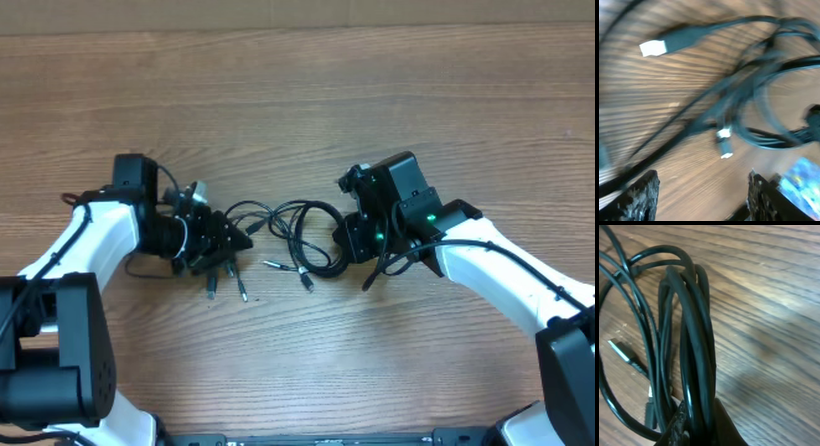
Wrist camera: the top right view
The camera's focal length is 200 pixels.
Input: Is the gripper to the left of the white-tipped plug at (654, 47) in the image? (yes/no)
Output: No
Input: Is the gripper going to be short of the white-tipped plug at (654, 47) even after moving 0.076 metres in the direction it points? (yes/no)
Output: No
